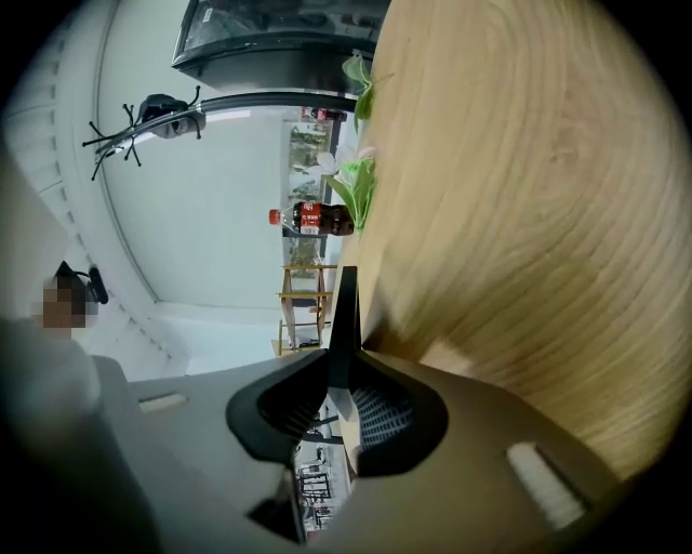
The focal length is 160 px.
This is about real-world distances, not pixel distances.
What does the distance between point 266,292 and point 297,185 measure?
1005 mm

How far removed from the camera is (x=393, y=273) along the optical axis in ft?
0.467

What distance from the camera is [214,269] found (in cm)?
122.4

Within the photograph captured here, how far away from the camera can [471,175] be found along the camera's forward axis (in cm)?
5.9

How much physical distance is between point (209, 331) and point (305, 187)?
1.793m

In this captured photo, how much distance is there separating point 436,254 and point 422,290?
0.084 feet

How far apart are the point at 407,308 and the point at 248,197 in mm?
1178

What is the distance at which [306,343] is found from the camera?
1306 mm

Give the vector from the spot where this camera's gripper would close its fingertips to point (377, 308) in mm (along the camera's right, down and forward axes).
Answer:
(46, -14, 65)

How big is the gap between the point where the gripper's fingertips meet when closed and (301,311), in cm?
159.3

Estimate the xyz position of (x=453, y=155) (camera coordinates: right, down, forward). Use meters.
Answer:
(0.062, -0.065, 0.068)

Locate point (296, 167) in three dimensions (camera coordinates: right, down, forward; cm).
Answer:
(-30.3, -71.0, 95.6)

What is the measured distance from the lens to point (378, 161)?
6.89 inches

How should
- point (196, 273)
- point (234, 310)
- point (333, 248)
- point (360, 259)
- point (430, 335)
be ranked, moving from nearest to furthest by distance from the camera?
point (430, 335), point (360, 259), point (333, 248), point (196, 273), point (234, 310)

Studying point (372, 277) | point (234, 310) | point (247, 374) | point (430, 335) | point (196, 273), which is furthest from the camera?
point (234, 310)

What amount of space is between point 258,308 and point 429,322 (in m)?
1.785

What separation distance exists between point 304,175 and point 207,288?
1.390 m

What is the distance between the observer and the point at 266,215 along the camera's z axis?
1033mm

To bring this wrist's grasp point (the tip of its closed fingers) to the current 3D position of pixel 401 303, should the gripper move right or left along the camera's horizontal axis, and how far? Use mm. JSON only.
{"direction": "right", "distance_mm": 55}

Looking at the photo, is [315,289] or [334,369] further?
[315,289]

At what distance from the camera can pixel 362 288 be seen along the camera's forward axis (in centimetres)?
22.7

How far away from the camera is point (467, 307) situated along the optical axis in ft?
0.214

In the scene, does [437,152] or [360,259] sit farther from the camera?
[360,259]

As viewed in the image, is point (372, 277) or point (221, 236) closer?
point (372, 277)

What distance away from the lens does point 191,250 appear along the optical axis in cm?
106.8

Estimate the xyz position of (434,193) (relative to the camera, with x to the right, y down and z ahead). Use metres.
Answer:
(0.058, -0.051, 0.089)

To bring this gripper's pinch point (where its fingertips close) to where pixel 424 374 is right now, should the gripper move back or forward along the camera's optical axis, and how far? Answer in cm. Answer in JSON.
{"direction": "back", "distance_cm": 4.3}
